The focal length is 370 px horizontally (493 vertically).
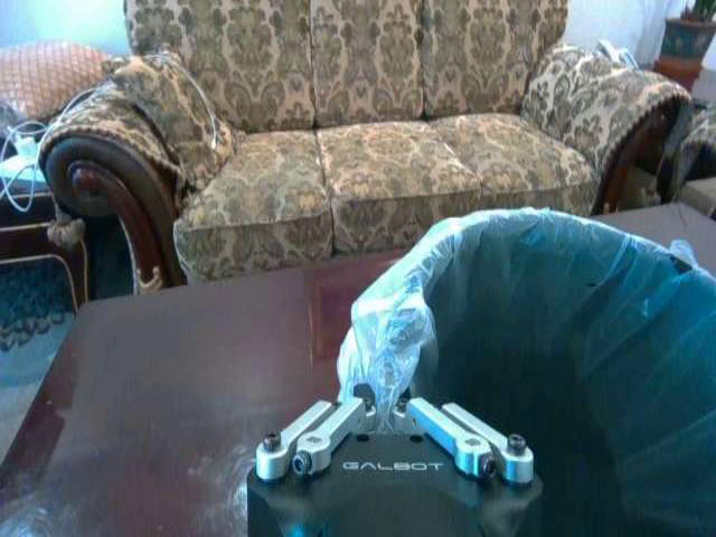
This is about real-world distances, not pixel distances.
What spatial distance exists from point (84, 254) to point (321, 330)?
1.042 m

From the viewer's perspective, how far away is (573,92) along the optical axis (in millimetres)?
1631

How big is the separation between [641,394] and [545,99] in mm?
1818

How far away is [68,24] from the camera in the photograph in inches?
65.24

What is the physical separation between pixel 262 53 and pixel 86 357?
1.225 meters

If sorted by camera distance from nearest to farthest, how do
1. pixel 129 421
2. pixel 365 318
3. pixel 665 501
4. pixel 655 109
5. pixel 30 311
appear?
pixel 365 318
pixel 665 501
pixel 129 421
pixel 655 109
pixel 30 311

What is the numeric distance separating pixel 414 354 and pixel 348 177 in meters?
1.207

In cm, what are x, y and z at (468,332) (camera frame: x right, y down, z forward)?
(7.3, 3.2, 25.3)

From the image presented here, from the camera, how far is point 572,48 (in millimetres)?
1769

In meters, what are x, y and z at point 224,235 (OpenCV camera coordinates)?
(-0.465, -0.090, 1.211)

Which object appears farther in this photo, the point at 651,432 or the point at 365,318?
the point at 651,432

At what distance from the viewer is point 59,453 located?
1.883 feet

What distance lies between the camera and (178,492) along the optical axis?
1.737 feet

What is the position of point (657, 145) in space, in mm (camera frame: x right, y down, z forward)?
(1212, -388, 1492)

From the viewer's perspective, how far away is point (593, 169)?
1474 millimetres

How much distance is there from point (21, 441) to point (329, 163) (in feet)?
3.579

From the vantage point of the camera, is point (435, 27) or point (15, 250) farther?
point (435, 27)

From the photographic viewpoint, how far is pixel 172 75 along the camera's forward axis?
50.90 inches

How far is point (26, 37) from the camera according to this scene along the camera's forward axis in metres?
1.646

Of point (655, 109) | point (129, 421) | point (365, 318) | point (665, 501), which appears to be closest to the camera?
point (365, 318)

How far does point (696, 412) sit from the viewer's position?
21.1 cm

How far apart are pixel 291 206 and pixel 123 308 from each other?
58.1 cm

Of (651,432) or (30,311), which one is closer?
(651,432)
